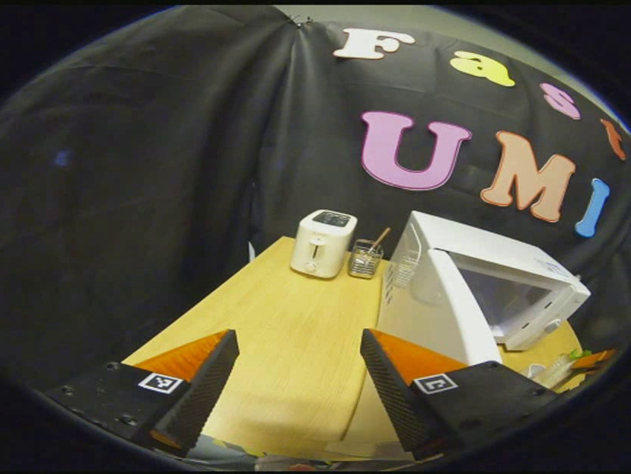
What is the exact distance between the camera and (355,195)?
73.1 cm

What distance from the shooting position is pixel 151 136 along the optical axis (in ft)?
1.203

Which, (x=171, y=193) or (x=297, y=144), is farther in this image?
(x=297, y=144)

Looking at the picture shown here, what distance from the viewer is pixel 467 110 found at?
523 millimetres

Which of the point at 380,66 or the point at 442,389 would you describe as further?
the point at 380,66

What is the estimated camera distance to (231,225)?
28.51 inches

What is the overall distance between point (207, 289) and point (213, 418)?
555 millimetres

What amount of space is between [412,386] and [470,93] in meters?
0.824

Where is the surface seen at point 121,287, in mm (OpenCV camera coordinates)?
(-421, 124, 395)

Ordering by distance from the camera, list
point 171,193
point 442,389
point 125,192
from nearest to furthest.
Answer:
point 442,389, point 125,192, point 171,193

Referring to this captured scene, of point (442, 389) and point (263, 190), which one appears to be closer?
point (442, 389)

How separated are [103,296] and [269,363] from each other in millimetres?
382

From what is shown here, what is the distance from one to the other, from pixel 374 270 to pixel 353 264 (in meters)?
0.059

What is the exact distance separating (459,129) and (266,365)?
79.6 cm

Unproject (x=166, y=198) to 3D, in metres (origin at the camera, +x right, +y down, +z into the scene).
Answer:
(-0.330, -0.100, 0.462)

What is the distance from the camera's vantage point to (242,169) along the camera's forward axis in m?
0.677

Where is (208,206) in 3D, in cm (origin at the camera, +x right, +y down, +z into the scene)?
(-28.6, -9.5, 60.1)

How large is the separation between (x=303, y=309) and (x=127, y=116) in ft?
1.833

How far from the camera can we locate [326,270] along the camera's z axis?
58.0 centimetres

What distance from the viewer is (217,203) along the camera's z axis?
631mm

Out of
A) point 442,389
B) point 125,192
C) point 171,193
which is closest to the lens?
point 442,389

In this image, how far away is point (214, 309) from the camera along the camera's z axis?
407 mm

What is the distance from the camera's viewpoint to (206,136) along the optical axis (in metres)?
0.500
